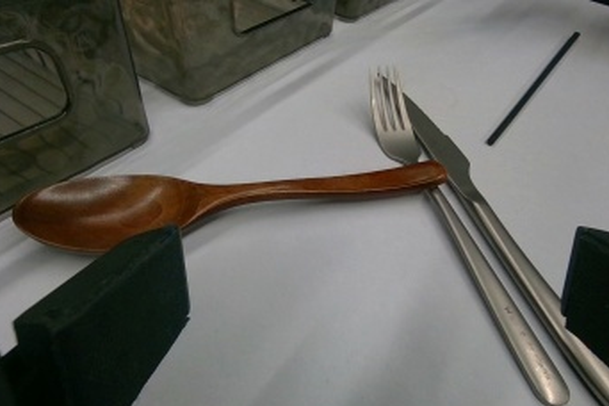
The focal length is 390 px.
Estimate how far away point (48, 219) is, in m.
0.14
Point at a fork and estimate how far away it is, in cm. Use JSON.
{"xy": [396, 138], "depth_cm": 22.6}
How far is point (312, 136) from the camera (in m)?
0.22
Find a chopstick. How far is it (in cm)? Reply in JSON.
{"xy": [504, 125], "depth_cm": 25.5}
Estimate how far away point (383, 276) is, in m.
0.17
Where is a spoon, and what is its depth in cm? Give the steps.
Pixel: (86, 212)
Opposite edges: (15, 223), (444, 180)
Span in the image = √((444 - 15)² + (223 - 180)²) = 431 px
Physical span ≈ 18.1 cm
Depth = focal length · physical span / span in the image = 390 · 18.1 / 431 = 16.4 cm
